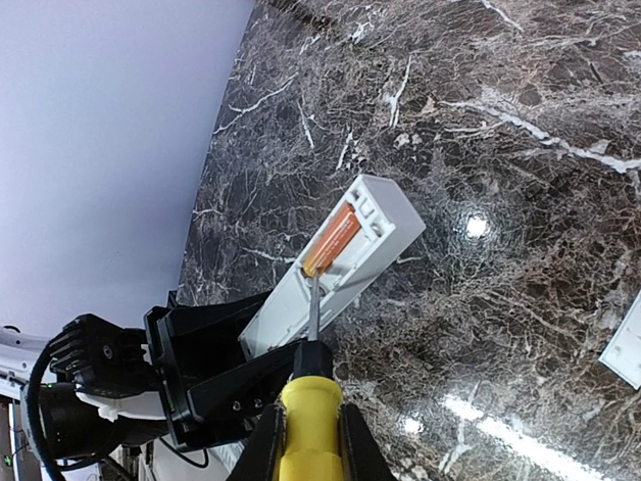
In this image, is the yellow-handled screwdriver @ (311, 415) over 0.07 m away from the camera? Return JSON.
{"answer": true}

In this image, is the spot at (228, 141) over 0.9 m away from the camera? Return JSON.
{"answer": false}

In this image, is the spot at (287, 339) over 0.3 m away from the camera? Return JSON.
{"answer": false}

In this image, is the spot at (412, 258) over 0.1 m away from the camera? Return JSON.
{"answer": true}

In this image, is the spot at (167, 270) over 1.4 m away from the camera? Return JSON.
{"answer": false}

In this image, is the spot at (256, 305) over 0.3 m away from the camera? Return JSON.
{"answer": false}

